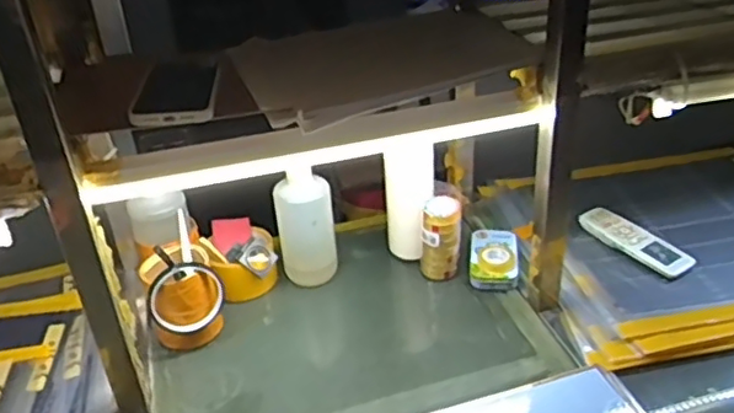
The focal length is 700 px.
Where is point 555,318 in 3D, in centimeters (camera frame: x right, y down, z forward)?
(24.0, 14.3, 89.5)

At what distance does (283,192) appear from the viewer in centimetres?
90.1

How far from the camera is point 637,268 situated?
983 mm

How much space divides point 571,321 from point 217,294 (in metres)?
0.443

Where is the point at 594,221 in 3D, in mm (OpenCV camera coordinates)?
(339, 23, 1046)

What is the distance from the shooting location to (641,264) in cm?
98.7

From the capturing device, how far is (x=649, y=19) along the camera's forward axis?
1.129 meters

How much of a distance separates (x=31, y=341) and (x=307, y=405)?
0.370 meters

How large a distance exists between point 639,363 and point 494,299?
198 millimetres

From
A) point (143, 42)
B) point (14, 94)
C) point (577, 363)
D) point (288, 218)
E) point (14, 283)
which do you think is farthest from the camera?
point (143, 42)

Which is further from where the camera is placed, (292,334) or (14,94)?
(292,334)

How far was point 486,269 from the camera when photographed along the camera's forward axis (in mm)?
947

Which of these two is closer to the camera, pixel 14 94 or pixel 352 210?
pixel 14 94

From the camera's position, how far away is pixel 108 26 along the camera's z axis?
5.236 ft

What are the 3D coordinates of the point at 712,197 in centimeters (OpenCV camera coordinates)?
(57.3, -1.5, 116.3)

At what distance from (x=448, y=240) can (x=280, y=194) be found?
227mm

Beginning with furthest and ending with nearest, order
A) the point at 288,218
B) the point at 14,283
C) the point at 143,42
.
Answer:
1. the point at 143,42
2. the point at 14,283
3. the point at 288,218

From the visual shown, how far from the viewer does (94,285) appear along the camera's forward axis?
67.1 cm

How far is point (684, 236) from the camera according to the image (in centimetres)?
104.7

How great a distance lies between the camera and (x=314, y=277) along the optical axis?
952 millimetres

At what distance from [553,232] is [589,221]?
0.058 metres

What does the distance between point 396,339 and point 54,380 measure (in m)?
0.406

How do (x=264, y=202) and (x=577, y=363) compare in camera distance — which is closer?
(x=577, y=363)
